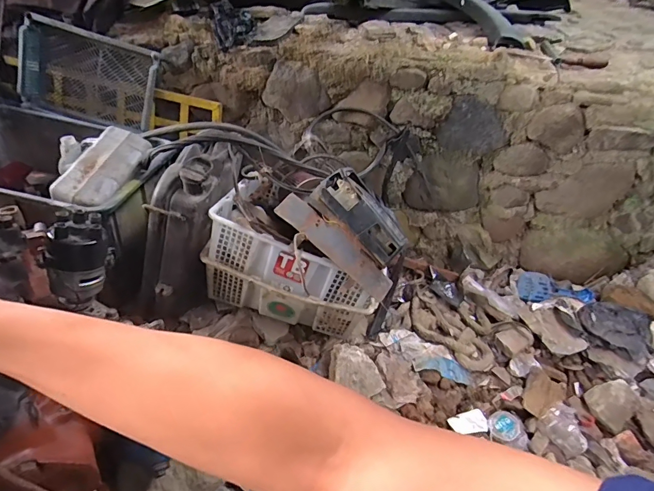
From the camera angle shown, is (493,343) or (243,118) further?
(243,118)

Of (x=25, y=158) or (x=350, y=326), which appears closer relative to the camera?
(x=350, y=326)

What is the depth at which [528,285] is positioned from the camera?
4.318 ft

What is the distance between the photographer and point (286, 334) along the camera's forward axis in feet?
3.84

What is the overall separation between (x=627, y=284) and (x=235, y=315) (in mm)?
1238

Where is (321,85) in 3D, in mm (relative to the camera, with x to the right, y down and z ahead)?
(-14, -483, 1205)

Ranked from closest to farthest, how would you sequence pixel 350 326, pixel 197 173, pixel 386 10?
pixel 197 173 < pixel 350 326 < pixel 386 10

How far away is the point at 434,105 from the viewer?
45.96 inches

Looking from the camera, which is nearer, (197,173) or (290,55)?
(197,173)

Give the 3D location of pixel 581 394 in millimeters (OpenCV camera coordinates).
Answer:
(708, 413, 1093)

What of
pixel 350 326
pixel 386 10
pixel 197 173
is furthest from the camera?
pixel 386 10

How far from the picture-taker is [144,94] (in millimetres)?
1251

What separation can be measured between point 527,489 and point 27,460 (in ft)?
1.54

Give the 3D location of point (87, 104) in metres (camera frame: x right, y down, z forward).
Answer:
(-0.761, -0.448, 1.291)

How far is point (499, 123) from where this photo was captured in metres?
1.16

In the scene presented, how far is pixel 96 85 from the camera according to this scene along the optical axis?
126.6cm

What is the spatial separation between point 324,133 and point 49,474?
3.535ft

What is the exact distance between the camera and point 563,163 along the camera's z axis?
3.853ft

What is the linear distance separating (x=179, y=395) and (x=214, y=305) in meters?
1.02

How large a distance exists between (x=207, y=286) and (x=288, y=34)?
800 mm

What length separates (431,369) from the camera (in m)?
1.10

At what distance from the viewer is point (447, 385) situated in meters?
1.08

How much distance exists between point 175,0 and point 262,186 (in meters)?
0.61
